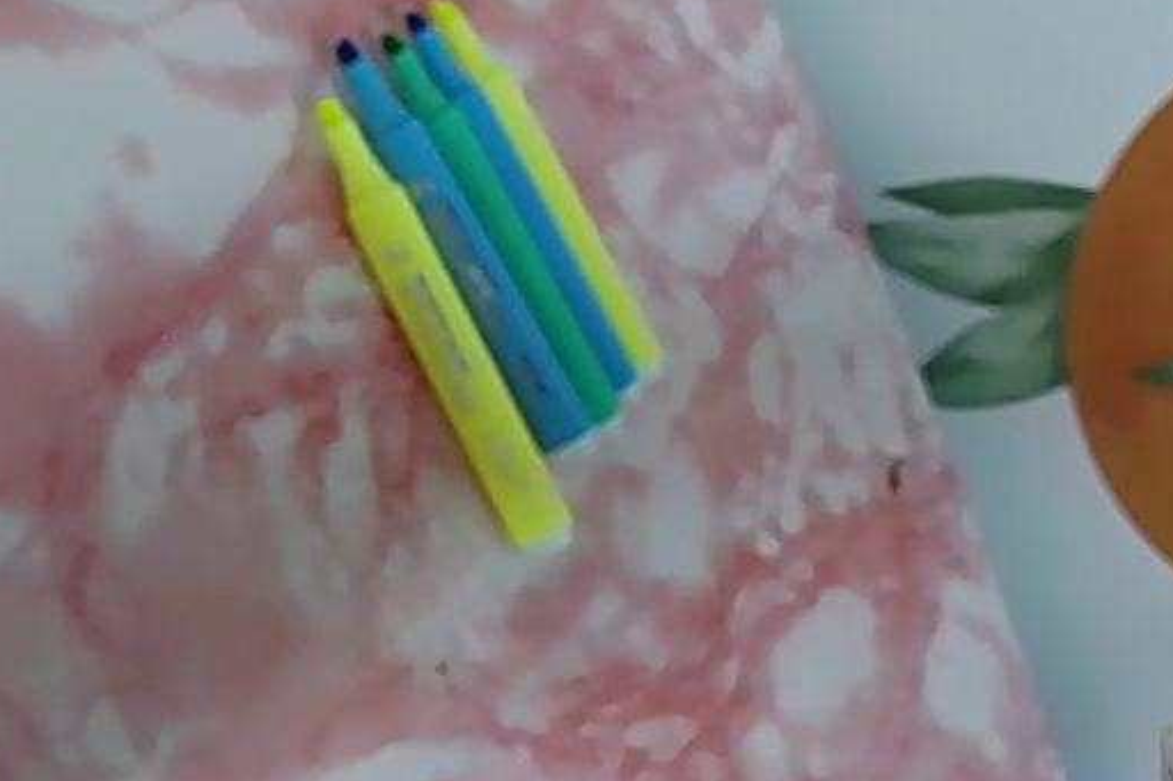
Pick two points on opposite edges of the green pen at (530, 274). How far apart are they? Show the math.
Real span: about 11.5 cm
Endpoints: (391, 37), (614, 416)
Span in pixels = sqrt((614 - 391)^2 + (416 - 37)^2) = 440 px
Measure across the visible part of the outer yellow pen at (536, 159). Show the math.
Real span: about 11.9 cm
Endpoints: (442, 1), (659, 364)
Span in pixels = sqrt((659 - 442)^2 + (364 - 1)^2) = 423 px
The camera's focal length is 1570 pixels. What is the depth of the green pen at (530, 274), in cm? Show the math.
Depth = focal length * real span / span in pixels = 1570 * 11.5 / 440 = 41.0 cm
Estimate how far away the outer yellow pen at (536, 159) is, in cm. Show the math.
Depth = focal length * real span / span in pixels = 1570 * 11.9 / 423 = 44.2 cm
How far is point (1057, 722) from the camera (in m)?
0.706
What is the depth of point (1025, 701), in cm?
65.6
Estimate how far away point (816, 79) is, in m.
0.674
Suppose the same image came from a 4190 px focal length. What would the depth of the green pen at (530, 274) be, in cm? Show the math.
Depth = focal length * real span / span in pixels = 4190 * 11.5 / 440 = 109.5 cm
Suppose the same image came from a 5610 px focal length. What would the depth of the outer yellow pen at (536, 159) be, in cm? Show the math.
Depth = focal length * real span / span in pixels = 5610 * 11.9 / 423 = 157.8 cm
